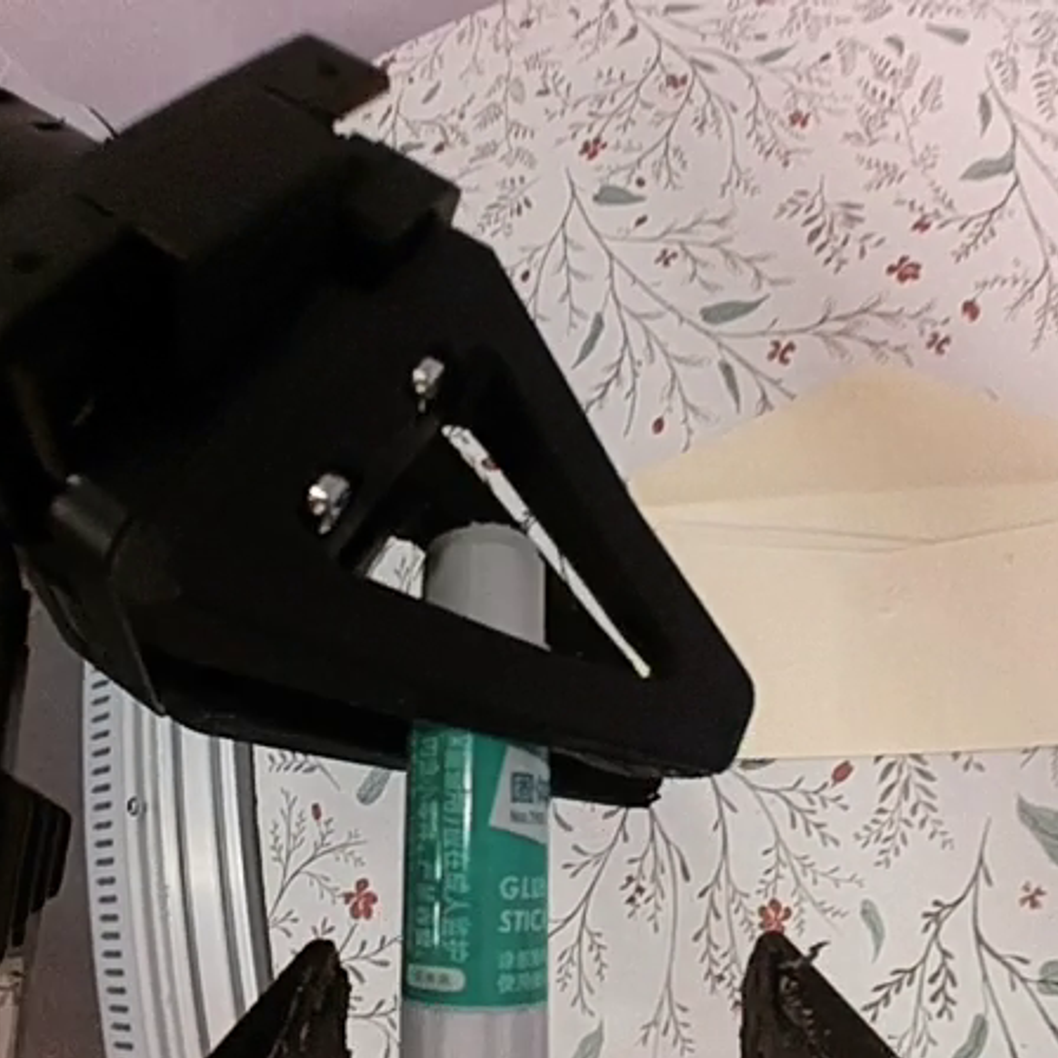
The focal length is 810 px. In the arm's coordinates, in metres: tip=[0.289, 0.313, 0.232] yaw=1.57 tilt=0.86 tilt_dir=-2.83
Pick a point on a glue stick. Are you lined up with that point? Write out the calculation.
Glue stick: pixel (473, 1045)
Going straight down, the gripper lands at: (542, 974)
Gap right in the picture ~ -0.005 m
Gap up in the picture ~ -0.007 m
Picture right, in the arm's axes = (cos(yaw), sin(yaw)) = (cos(1.57), sin(1.57)) = (0.001, 1.000)
Picture up, in the arm's axes = (-sin(yaw), cos(yaw)) = (-1.000, 0.001)
Move = gap right * picture right + gap up * picture up = -0.005 * (0.001, 1.000) + (-0.007) * (-1.000, 0.001) = (0.007, -0.005) m
New position = tip + move = (0.289, 0.313) + (0.007, -0.005) = (0.296, 0.308) m
Length of the move = sqrt(0.007**2 + (-0.005)**2) = 0.009 m
Lined up (within 0.02 m)? 0.009 < 0.02, so yes
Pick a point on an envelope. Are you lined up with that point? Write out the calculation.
Envelope: pixel (903, 544)
Going straight down, the gripper lands at: (542, 974)
Gap right in the picture ~ 0.081 m
Gap up in the picture ~ 0.130 m
Picture right, in the arm's axes = (cos(yaw), sin(yaw)) = (cos(1.57), sin(1.57)) = (0.001, 1.000)
Picture up, in the arm's axes = (-sin(yaw), cos(yaw)) = (-1.000, 0.001)
Move = gap right * picture right + gap up * picture up = 0.081 * (0.001, 1.000) + 0.130 * (-1.000, 0.001) = (-0.130, 0.081) m
New position = tip + move = (0.289, 0.313) + (-0.130, 0.081) = (0.159, 0.394) m
Length of the move = sqrt((-0.130)**2 + 0.081**2) = 0.153 m
Lined up (within 0.02 m)? 0.153 >= 0.02, so no
